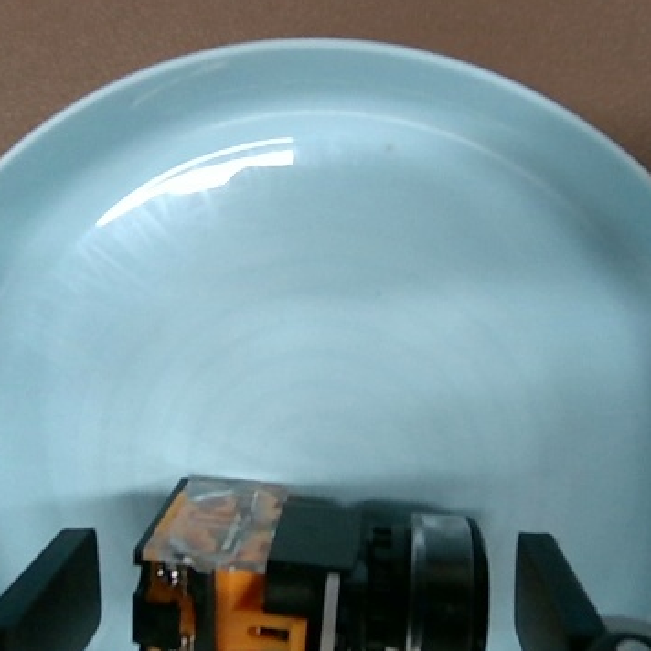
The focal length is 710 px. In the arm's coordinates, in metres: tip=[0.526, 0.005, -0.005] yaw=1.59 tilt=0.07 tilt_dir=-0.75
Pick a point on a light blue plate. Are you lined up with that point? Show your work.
Light blue plate: at (309, 262)
Where the gripper would land: (306, 571)
Gap right in the image ≈ 0.002 m
Gap up in the image ≈ 0.072 m
Image right, in the arm's axes = (cos(yaw), sin(yaw)) = (cos(1.59), sin(1.59)) = (-0.019, 1.000)
Image up, in the arm's axes = (-sin(yaw), cos(yaw)) = (-1.000, -0.019)
Move = gap right × image right + gap up × image up = 0.002 × (-0.019, 1.000) + 0.072 × (-1.000, -0.019) = (-0.072, 0.001) m
Goal = tip + move = (0.526, 0.005) + (-0.072, 0.001) = (0.454, 0.006) m
Length of the move = √((-0.072)² + 0.001²) = 0.072 m
Lined up (within 0.02 m)? 0.072 ≥ 0.02, so no
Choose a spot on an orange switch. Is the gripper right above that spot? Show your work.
Orange switch: at (309, 615)
Where the gripper would land: (306, 571)
Gap right in the image ≈ 0.004 m
Gap up in the image ≈ 0.010 m (as if seen from straight overhead; perspective puts the point's pixel below the landing spot)
Image right, in the arm's axes = (cos(yaw), sin(yaw)) = (cos(1.59), sin(1.59)) = (-0.019, 1.000)
Image up, in the arm's axes = (-sin(yaw), cos(yaw)) = (-1.000, -0.019)
Move = gap right × image right + gap up × image up = 0.004 × (-0.019, 1.000) + 0.010 × (-1.000, -0.019) = (-0.010, 0.004) m
Goal = tip + move = (0.526, 0.005) + (-0.010, 0.004) = (0.516, 0.009) m
Length of the move = √((-0.010)² + 0.004²) = 0.011 m
Lined up (within 0.02 m)? 0.011 < 0.02, so yes
